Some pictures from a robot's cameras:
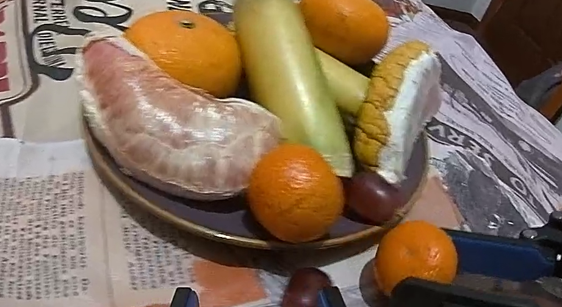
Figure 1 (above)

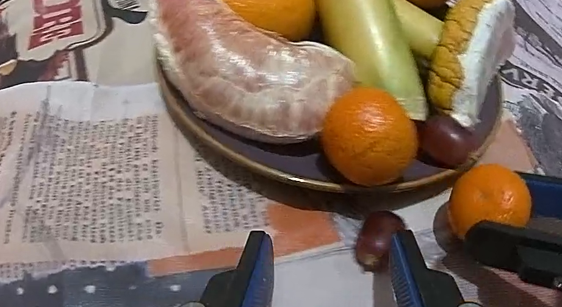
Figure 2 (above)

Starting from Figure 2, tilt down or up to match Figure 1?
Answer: Up
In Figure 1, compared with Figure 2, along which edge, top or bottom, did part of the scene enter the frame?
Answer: Top
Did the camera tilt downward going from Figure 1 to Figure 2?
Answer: Yes
